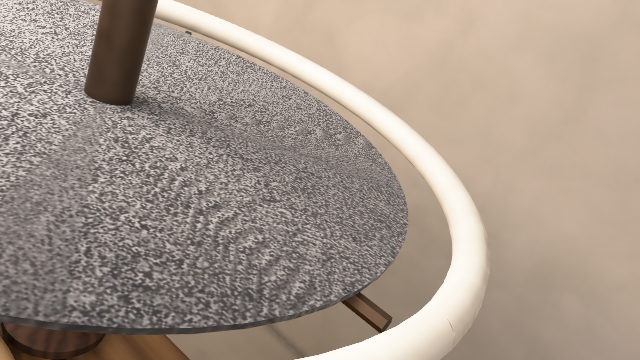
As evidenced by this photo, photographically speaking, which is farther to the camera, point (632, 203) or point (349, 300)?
point (632, 203)

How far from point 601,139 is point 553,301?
1.663 ft

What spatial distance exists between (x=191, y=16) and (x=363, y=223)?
2.802ft

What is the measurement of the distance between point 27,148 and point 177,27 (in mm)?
1912

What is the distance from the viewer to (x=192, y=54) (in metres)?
1.269

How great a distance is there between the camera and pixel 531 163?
1.732 m

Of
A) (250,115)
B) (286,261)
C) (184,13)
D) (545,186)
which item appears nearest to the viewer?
(286,261)

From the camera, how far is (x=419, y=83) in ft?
6.228

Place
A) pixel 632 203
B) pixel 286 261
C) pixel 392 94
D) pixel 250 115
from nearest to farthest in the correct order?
pixel 286 261, pixel 250 115, pixel 632 203, pixel 392 94

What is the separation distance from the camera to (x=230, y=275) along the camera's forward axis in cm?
63.4

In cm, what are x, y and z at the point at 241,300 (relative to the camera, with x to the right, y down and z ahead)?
(-8.2, 12.6, 60.4)

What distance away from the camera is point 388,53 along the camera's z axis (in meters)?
1.946

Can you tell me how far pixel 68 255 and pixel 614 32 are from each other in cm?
150.9

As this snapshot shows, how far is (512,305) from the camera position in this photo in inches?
72.03

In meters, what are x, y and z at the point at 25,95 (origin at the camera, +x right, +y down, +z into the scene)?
(-0.418, -0.120, 0.822)

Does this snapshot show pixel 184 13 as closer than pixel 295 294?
No

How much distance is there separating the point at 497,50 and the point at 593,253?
65.6cm

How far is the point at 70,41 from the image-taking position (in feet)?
3.506

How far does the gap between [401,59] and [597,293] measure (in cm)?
93.5

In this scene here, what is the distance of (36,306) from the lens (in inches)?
19.57

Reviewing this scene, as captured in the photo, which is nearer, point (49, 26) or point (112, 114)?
point (112, 114)

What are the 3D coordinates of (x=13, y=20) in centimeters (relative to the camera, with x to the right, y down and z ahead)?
(-55.8, -29.1, 105.6)

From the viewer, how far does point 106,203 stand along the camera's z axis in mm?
666
